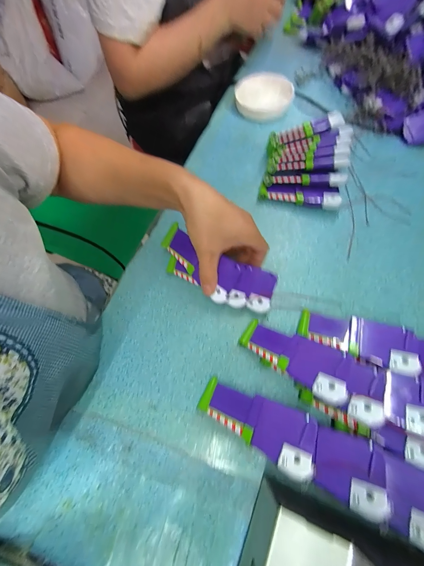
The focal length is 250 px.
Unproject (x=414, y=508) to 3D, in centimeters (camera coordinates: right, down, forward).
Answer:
(16.5, 18.3, 20.1)

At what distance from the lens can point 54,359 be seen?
0.216 meters

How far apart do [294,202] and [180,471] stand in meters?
0.376

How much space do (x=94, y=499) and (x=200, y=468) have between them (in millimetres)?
110

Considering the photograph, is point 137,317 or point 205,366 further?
point 137,317

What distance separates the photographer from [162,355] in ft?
0.996

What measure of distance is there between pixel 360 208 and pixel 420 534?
37.6cm

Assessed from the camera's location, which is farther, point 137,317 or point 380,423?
point 137,317

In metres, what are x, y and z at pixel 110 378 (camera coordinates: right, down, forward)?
(-0.121, 0.115, 0.295)

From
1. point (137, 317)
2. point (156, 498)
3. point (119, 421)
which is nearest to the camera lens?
point (156, 498)

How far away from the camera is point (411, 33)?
480 mm

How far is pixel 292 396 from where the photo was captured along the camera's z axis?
278mm

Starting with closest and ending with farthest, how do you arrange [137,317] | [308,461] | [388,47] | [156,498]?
1. [308,461]
2. [156,498]
3. [137,317]
4. [388,47]

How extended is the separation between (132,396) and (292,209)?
341 millimetres

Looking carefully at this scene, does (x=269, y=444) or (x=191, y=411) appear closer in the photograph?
(x=269, y=444)

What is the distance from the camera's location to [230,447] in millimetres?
263

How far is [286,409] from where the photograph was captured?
24.8cm

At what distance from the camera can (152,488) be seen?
250mm

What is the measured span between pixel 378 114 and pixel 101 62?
252.9 cm

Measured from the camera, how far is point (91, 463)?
259 mm

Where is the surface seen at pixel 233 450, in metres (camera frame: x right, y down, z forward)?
(0.023, 0.178, 0.262)

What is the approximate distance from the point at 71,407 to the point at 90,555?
0.439 ft

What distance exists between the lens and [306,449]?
0.222 m
